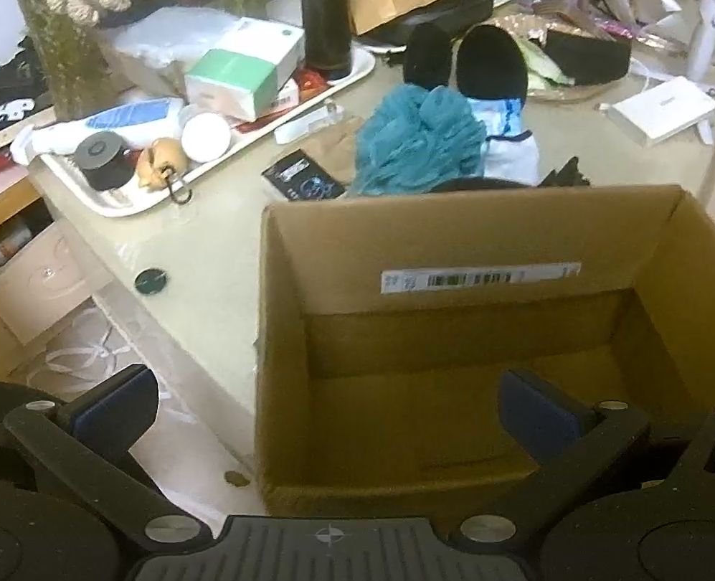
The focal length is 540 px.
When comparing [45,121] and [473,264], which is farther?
[45,121]

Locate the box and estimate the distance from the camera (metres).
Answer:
(477, 216), 0.291 metres

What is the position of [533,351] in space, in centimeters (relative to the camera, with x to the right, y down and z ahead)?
(13.4, 4.8, 38.8)

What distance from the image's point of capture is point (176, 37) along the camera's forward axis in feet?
1.98

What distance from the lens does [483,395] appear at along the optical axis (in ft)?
1.25

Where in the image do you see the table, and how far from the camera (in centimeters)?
(205, 237), 50.3 centimeters

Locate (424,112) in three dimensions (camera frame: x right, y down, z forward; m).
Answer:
(0.063, -0.161, 0.464)

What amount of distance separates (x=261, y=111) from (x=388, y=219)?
34.8 centimetres

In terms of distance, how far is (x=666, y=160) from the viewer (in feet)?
1.90

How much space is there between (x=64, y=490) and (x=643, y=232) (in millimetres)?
339

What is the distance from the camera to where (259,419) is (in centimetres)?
19.6

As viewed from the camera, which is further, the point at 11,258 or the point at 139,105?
the point at 11,258

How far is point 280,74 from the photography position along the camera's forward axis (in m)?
0.58

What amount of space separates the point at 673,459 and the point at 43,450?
110mm

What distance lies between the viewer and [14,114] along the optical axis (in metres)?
0.65

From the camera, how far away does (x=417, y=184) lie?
468 mm

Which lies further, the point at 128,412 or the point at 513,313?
the point at 513,313

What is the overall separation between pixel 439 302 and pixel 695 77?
622 millimetres

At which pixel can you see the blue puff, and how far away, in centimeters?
[420, 140], 45.4 centimeters

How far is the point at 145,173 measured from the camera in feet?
1.66
